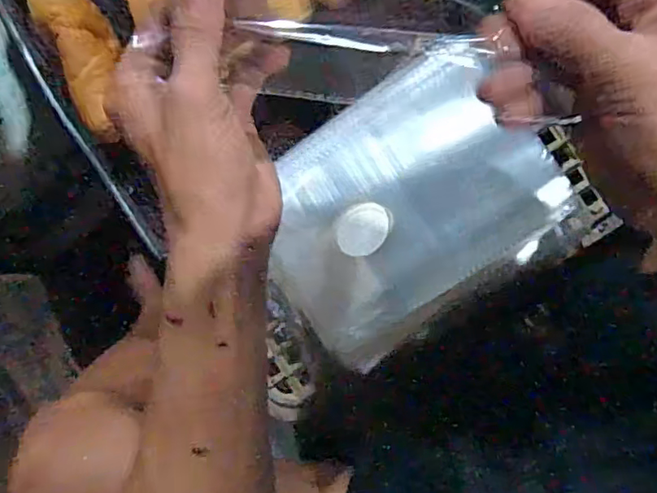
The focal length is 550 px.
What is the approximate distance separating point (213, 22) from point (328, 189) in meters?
0.20

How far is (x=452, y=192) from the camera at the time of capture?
0.41 metres

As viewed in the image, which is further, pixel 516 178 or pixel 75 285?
pixel 75 285

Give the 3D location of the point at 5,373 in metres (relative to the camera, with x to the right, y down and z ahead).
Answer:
(-0.297, 0.117, 0.509)

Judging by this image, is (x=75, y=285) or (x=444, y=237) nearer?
(x=444, y=237)

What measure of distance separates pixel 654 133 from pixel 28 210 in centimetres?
53.4

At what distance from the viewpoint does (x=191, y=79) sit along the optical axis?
9.04 inches

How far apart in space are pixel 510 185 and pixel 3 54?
0.46 m

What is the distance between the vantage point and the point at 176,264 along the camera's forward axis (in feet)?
0.81

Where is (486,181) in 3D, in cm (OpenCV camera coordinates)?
(11.5, -4.7, 40.1)

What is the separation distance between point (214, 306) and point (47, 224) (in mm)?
398

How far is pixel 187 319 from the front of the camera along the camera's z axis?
0.25 metres

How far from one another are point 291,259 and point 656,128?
0.880 ft

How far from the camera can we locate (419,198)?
0.41 meters

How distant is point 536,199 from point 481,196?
0.123 feet

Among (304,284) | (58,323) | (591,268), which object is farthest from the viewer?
(58,323)

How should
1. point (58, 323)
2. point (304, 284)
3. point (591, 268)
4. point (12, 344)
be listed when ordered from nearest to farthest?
point (591, 268)
point (304, 284)
point (12, 344)
point (58, 323)

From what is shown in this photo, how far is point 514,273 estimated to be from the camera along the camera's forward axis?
40.4cm

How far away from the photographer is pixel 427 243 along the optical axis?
1.361 ft

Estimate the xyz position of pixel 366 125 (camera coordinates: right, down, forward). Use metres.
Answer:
(0.029, -0.091, 0.418)

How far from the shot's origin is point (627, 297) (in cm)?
36.9

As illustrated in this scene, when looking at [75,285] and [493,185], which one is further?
[75,285]

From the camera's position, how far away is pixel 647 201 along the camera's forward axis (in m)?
0.23
